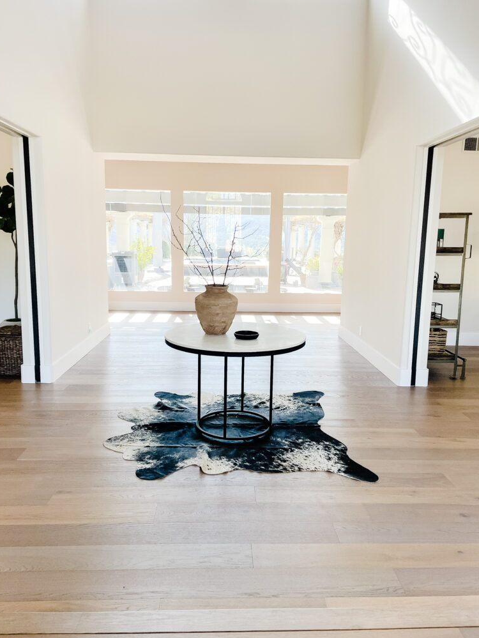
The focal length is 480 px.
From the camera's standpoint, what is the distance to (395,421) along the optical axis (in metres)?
3.68

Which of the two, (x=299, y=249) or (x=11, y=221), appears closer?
(x=11, y=221)

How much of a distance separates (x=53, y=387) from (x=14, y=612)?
272cm

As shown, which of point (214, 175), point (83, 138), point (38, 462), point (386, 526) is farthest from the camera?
point (214, 175)

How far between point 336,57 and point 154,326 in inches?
171

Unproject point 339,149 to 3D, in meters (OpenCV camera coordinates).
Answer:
(1.19, -2.03, 5.69)

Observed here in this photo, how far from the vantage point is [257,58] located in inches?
212

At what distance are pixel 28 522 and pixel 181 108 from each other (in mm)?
4607

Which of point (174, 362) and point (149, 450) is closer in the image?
point (149, 450)

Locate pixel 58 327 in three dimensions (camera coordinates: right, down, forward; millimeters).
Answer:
(-1751, 86, 4615)

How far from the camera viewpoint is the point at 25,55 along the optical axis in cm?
370

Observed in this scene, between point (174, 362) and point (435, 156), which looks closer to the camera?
point (435, 156)

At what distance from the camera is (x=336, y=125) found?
5604mm

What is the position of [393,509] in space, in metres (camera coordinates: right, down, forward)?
(0.80, 0.99, 2.50)

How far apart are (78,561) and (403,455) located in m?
2.06

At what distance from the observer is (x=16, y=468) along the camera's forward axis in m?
2.85

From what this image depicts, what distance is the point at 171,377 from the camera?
472cm

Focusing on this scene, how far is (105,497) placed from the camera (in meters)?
2.56

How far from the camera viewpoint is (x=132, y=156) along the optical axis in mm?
5790

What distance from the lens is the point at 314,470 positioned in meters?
2.89

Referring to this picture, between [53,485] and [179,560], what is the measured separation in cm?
99

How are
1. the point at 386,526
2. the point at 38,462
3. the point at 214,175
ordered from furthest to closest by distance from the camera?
the point at 214,175
the point at 38,462
the point at 386,526

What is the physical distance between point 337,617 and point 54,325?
11.8ft
